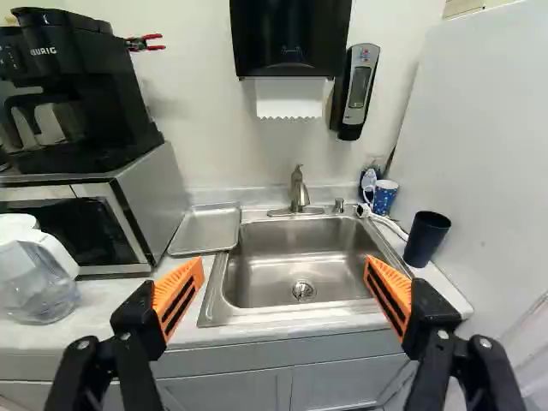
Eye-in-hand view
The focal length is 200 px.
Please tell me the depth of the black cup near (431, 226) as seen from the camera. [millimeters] Roughly 564 mm.
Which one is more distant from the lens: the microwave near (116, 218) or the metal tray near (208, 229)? My answer is the metal tray.
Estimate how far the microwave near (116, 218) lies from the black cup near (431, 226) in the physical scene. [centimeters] Looks like 83.0 cm.
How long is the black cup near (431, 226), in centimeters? I'd put the black cup near (431, 226) at 17.6 cm.
